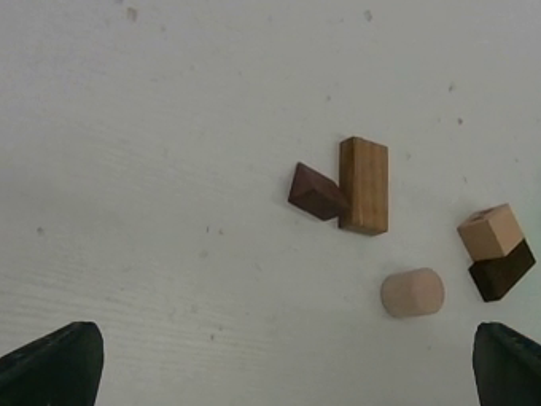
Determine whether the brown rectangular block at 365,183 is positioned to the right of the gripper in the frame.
yep
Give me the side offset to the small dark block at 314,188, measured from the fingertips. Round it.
right: 1 cm
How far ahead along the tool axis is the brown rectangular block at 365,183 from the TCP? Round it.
~22 cm
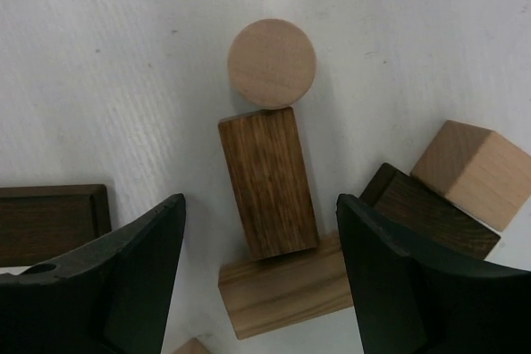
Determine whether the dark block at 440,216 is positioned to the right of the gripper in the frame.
yep
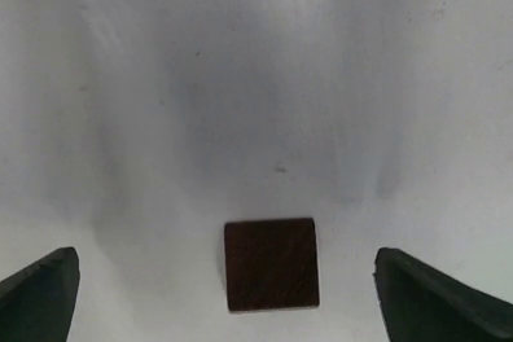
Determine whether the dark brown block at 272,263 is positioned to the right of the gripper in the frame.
yep
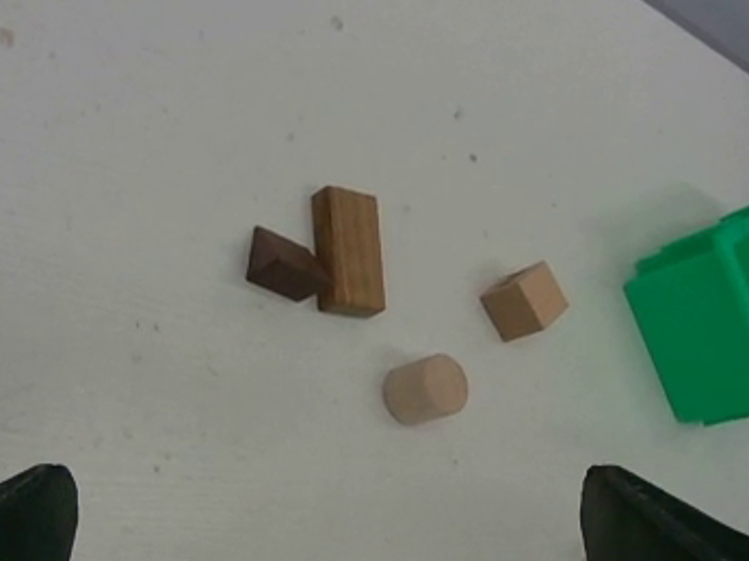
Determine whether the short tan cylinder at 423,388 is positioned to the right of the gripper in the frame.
yep
